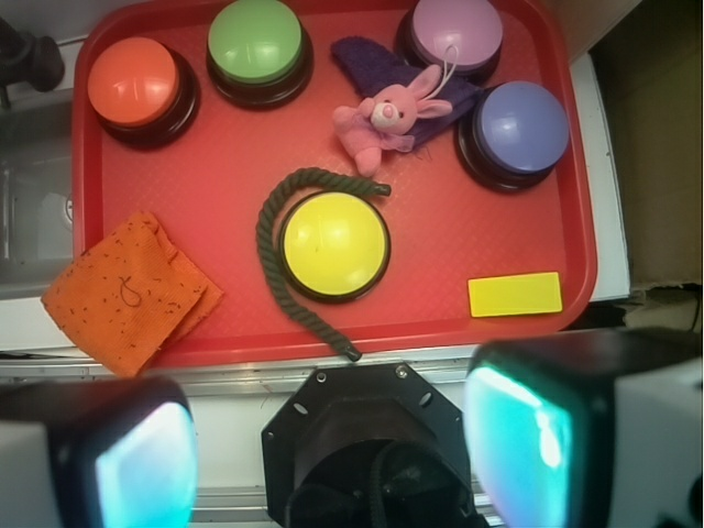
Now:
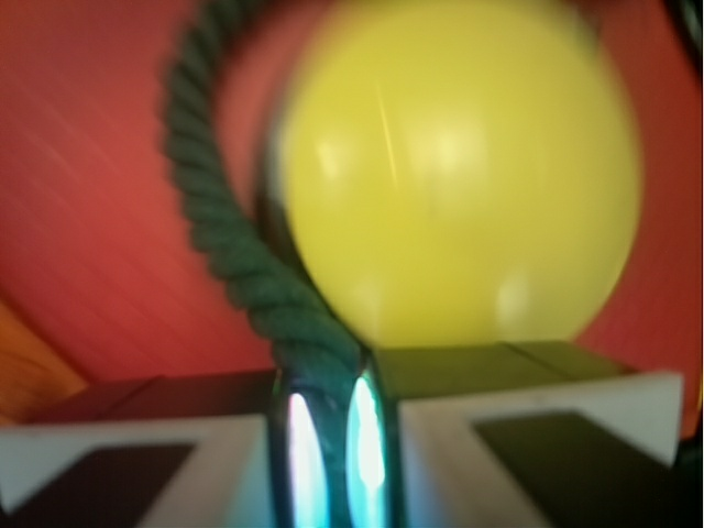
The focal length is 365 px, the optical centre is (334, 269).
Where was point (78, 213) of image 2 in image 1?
[221, 237]
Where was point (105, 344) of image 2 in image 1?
[228, 279]
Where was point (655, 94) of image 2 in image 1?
[430, 188]
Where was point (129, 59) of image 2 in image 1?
[237, 189]
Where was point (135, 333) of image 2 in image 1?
[238, 276]
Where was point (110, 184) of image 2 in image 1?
[231, 228]
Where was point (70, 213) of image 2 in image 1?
[219, 237]
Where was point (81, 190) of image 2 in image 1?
[222, 230]
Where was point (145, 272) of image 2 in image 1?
[242, 256]
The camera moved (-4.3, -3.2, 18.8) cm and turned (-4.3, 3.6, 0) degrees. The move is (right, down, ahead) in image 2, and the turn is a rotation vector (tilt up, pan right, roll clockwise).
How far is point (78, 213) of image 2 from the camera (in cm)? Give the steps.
Match in image 1: (221, 237)
Lens distortion: too large to triangulate
Estimated depth: about 8.6 cm
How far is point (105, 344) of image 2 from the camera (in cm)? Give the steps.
Match in image 1: (228, 279)
Lens distortion: too large to triangulate
Estimated depth: about 8.8 cm
